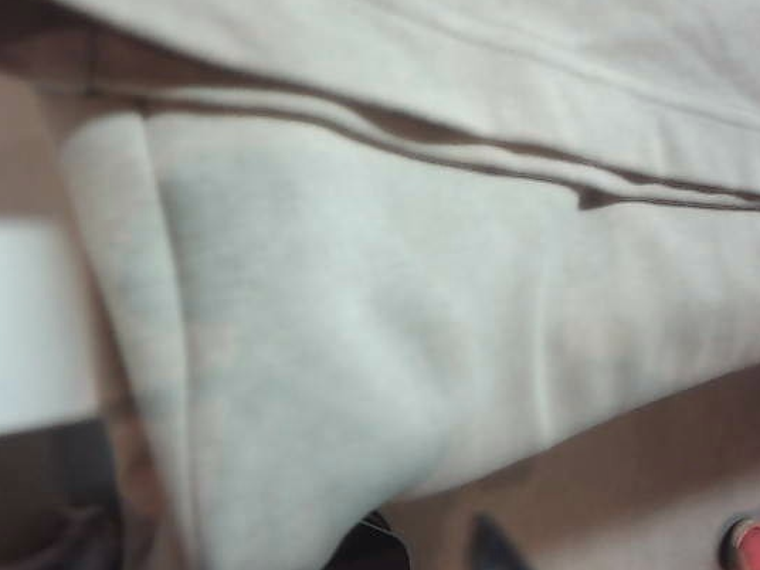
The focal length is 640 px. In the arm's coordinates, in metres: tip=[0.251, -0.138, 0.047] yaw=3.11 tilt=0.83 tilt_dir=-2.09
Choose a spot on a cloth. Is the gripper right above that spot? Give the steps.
Cloth: pixel (428, 204)
Spot straight below the gripper: (285, 536)
Offset right in the picture: about 0.027 m
Offset up in the picture: about 0.056 m
Picture right, in the arm's axes = (cos(yaw), sin(yaw)) = (cos(3.11), sin(3.11)) = (-1.000, 0.032)
Picture up, in the arm's axes = (-sin(yaw), cos(yaw)) = (-0.032, -1.000)
Move = offset right * picture right + offset up * picture up = 0.027 * (-1.000, 0.032) + 0.056 * (-0.032, -1.000) = (-0.029, -0.055) m
Target = tip + move = (0.251, -0.138) + (-0.029, -0.055) = (0.222, -0.193) m
Distance to move = sqrt((-0.029)^2 + (-0.055)^2) = 0.062 m
Lined up (within 0.02 m)? 0.062 >= 0.02, so no
